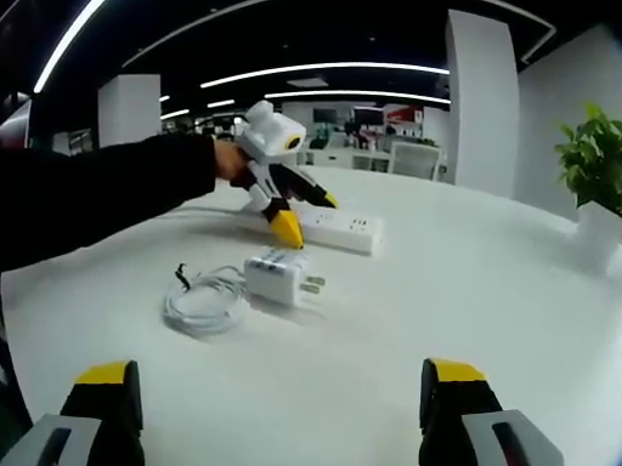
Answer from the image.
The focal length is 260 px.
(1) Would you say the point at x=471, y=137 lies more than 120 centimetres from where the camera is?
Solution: yes
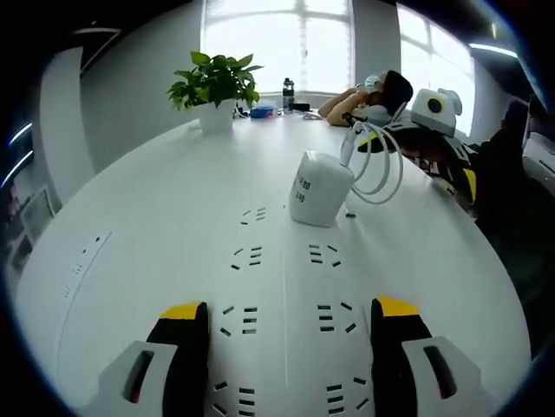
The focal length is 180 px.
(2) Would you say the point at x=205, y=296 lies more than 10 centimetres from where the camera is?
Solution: yes
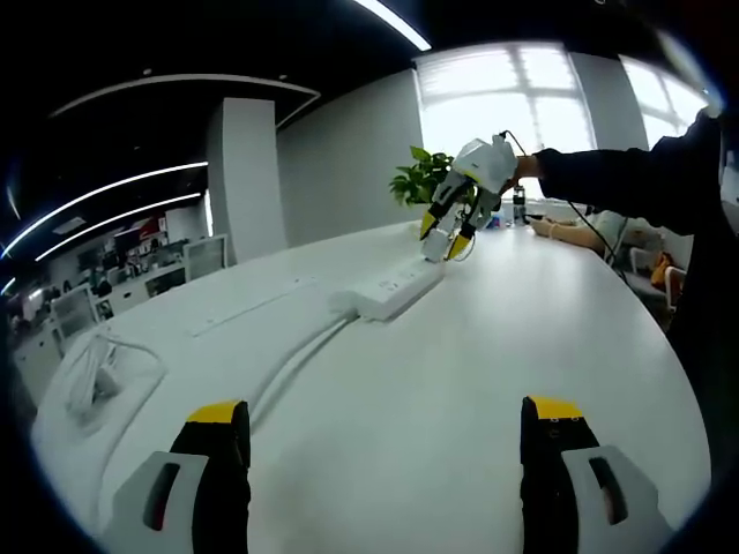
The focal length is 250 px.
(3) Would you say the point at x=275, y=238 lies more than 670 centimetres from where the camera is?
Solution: no
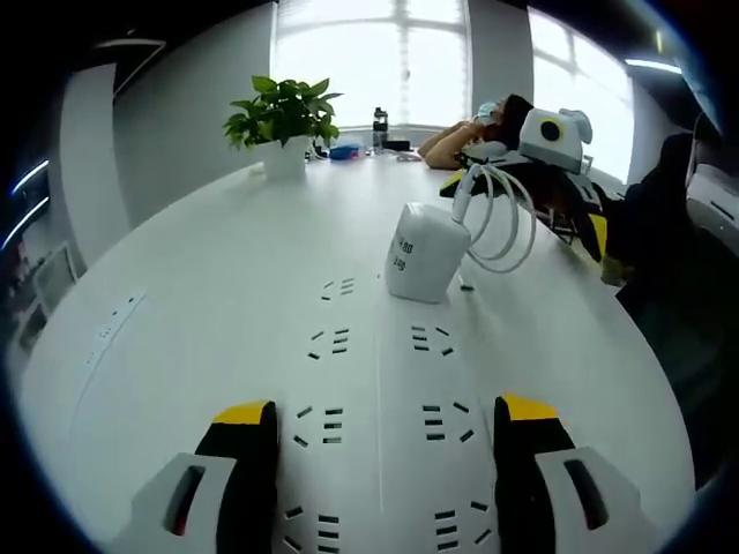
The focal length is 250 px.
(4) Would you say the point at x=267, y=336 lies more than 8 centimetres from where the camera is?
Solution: yes
